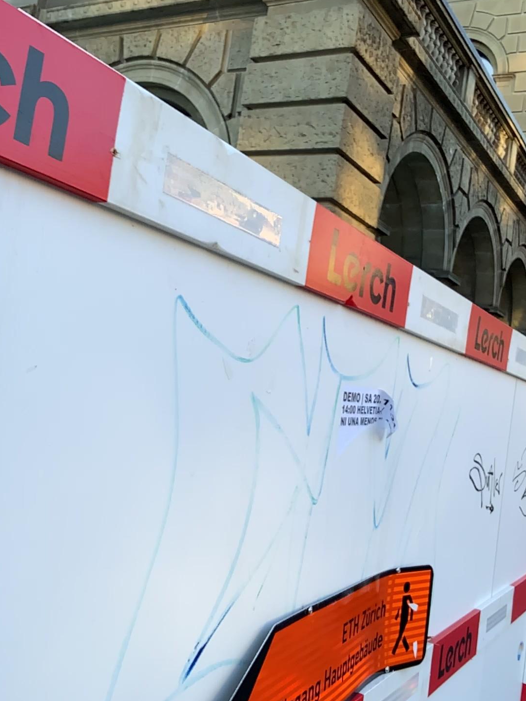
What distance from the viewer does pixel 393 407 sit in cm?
177

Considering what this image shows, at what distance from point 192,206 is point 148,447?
0.33 m

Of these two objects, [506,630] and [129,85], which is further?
[506,630]

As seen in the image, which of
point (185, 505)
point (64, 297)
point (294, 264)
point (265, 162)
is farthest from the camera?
point (294, 264)

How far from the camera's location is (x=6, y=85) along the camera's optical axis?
768 mm

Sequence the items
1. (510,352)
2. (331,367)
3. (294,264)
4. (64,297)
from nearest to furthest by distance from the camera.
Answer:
(64,297), (294,264), (331,367), (510,352)

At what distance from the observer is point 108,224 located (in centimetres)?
94

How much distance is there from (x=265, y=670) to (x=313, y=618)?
0.19 metres

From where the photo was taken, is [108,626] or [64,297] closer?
[64,297]

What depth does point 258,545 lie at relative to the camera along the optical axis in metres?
1.32

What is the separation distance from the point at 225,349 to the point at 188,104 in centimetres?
36

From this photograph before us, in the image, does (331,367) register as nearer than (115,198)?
No

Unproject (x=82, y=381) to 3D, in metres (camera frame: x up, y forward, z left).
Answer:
(-0.04, 0.93, 0.21)

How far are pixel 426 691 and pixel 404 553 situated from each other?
1.77ft

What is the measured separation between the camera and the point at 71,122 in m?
0.85

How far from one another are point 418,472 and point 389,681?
0.51 meters

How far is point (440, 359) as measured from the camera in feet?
6.83

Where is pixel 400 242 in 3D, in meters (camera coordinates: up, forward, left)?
(0.24, 1.71, -0.30)

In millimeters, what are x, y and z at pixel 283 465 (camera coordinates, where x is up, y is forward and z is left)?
(-202, 1377, -37)

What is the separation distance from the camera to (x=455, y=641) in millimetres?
2212

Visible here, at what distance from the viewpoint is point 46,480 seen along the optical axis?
2.91 feet

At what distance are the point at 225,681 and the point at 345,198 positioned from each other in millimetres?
875

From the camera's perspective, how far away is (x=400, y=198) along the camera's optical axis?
5.58 feet
